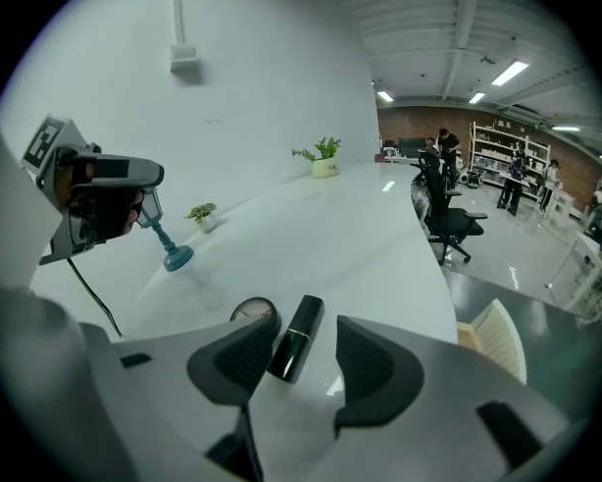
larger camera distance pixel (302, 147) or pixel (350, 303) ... pixel (302, 147)
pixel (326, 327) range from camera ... 12.4 centimetres
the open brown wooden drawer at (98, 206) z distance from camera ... not in the image
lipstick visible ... 1
